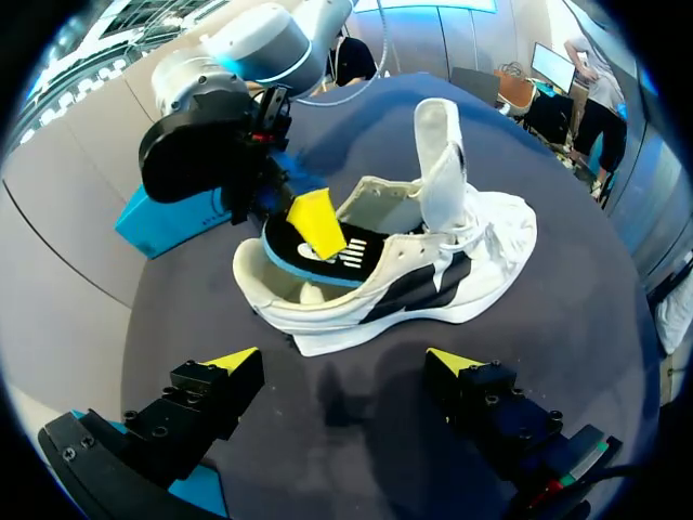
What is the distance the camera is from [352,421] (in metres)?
0.173

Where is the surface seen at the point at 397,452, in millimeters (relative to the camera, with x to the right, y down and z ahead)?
(47, 163, 146)

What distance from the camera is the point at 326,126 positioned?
0.493 metres

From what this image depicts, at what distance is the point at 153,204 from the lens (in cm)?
30.5

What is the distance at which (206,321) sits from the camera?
277mm

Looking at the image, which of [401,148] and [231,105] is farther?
[401,148]

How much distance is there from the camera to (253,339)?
9.57 inches

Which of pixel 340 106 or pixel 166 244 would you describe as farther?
pixel 340 106

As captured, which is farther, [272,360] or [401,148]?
[401,148]

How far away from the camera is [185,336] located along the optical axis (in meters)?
0.273

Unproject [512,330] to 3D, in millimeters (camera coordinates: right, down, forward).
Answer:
(163, 63, 171)

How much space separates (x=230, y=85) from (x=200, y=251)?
308 mm

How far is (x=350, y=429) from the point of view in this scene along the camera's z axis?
0.554ft

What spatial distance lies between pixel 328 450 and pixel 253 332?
0.516ft

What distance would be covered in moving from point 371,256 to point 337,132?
419mm

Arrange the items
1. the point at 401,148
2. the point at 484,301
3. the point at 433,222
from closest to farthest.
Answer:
the point at 433,222 < the point at 484,301 < the point at 401,148

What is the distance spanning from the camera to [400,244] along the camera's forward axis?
0.126 m

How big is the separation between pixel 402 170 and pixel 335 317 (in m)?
0.269

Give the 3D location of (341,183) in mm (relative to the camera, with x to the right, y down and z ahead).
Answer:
(-4, -129, 345)

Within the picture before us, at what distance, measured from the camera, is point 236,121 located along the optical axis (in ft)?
0.401

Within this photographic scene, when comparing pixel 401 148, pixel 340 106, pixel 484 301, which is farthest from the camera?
pixel 340 106

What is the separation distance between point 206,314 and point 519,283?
0.399 m

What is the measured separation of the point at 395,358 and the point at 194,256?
1.263ft
